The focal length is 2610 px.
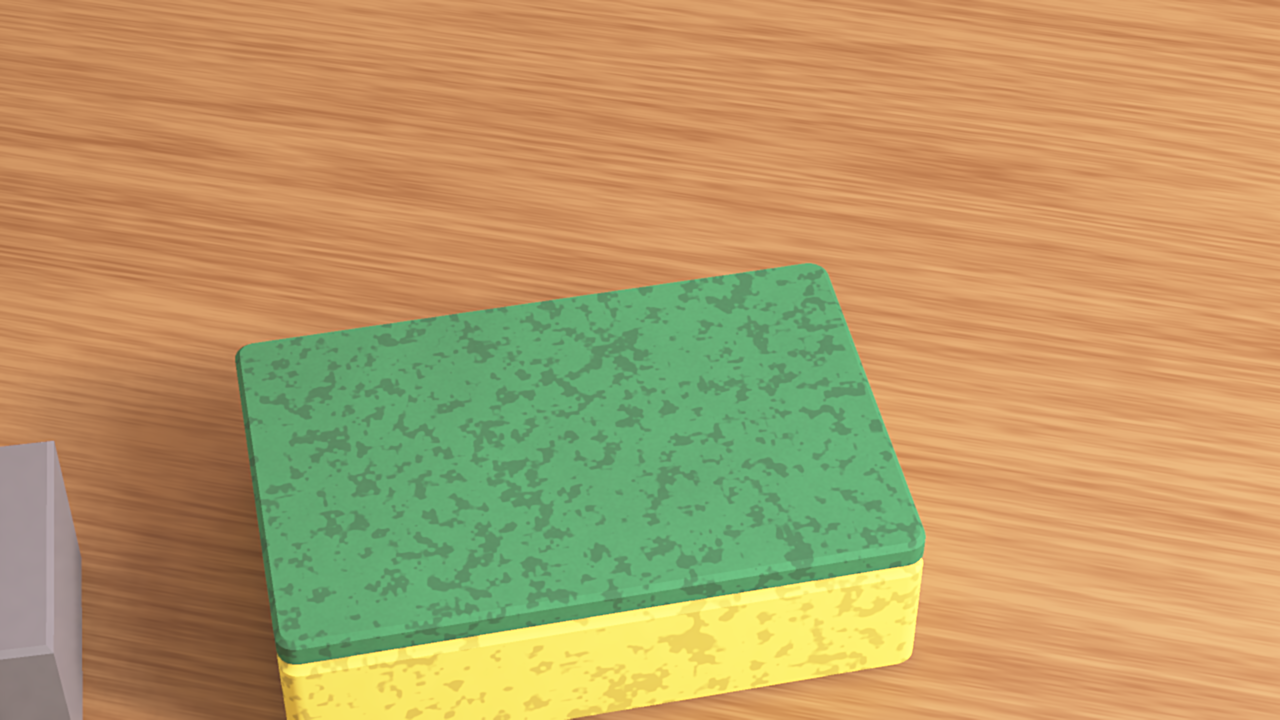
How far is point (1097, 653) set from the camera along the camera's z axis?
18.42 inches

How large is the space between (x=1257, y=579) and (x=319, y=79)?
0.766ft

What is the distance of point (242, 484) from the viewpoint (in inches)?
19.52

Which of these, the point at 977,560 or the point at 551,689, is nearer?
the point at 551,689

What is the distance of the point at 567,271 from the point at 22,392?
112mm

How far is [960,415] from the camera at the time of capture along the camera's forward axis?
0.509 meters

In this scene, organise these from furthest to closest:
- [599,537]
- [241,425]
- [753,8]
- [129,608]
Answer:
[753,8], [241,425], [129,608], [599,537]

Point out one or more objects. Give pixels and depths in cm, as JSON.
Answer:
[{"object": "sponge", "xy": [578, 504], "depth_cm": 44.7}]

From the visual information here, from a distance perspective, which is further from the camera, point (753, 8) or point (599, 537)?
point (753, 8)

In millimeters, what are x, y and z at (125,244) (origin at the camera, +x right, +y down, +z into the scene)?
(-107, -24, 542)

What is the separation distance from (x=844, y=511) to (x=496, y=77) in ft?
0.571

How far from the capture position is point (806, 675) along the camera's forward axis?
1.511ft

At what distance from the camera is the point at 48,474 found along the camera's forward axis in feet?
1.484

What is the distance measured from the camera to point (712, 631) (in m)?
0.446

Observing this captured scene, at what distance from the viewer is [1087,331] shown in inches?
20.67

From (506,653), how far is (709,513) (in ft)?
0.138

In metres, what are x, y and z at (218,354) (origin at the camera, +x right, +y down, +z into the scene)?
(-0.084, -0.001, 0.520)

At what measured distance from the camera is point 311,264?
538 millimetres
